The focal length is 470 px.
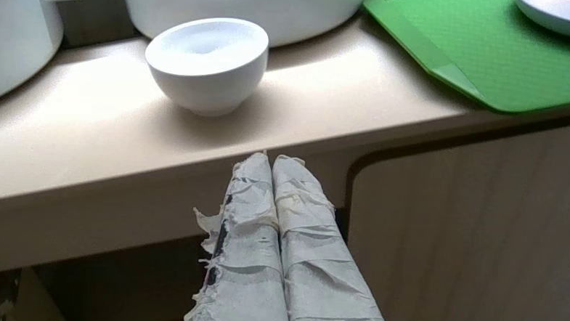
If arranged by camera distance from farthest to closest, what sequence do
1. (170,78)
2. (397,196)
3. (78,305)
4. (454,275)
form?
(78,305) → (454,275) → (397,196) → (170,78)

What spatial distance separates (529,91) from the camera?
45.4 cm

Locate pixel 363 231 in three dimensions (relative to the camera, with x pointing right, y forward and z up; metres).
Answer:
(0.083, 0.519, -0.077)

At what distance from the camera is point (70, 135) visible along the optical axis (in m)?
0.44

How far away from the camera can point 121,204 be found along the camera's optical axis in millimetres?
415

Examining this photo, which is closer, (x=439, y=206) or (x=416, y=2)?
(x=439, y=206)

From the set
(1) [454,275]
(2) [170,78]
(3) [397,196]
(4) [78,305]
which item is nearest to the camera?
(2) [170,78]

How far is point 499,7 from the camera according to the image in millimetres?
606

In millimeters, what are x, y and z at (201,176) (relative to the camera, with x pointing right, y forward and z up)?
(-75, 417, -14)

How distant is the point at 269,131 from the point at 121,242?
0.608ft

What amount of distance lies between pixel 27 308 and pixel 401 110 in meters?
0.49

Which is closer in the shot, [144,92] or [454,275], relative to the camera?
[144,92]

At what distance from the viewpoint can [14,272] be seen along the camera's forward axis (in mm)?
493

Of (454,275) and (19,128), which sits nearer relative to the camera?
(19,128)

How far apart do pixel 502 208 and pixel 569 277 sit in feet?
0.79

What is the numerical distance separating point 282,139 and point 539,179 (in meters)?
0.30

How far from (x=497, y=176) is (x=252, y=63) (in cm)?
28.6

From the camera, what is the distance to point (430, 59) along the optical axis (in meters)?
0.47

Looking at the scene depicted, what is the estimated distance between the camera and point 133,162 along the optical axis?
0.41 metres

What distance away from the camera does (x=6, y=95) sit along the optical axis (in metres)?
0.51

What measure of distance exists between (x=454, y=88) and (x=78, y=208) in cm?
35.4

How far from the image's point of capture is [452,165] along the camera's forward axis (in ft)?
1.60

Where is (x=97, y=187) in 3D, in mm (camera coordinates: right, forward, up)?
(-161, 391, -23)
